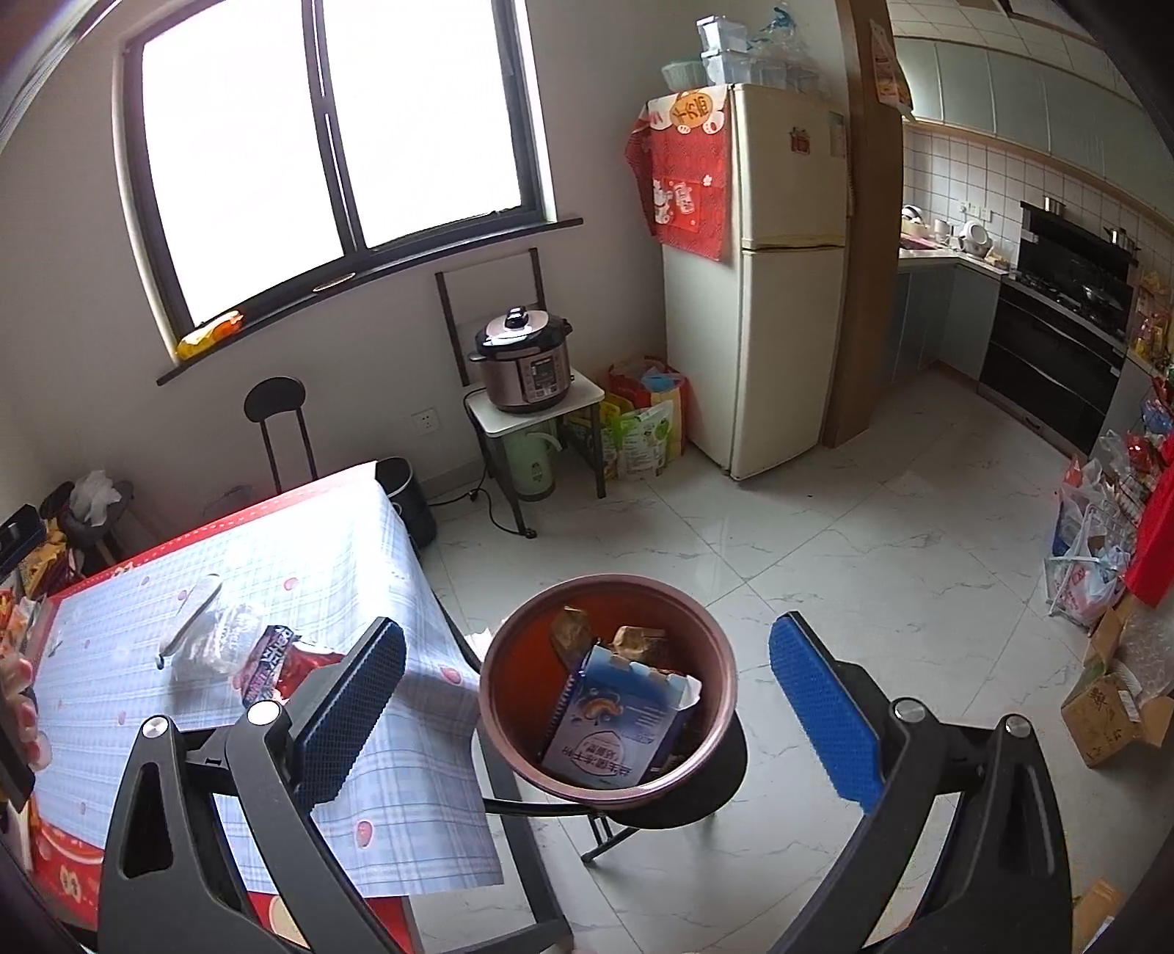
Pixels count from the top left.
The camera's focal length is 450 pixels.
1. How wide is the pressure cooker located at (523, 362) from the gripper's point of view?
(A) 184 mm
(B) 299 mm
B
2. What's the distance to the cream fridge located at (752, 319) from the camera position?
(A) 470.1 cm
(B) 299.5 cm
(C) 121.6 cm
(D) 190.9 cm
C
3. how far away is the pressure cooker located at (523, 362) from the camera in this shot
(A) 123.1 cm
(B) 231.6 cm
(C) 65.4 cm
A
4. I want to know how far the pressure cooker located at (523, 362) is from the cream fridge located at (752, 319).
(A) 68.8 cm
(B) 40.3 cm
A
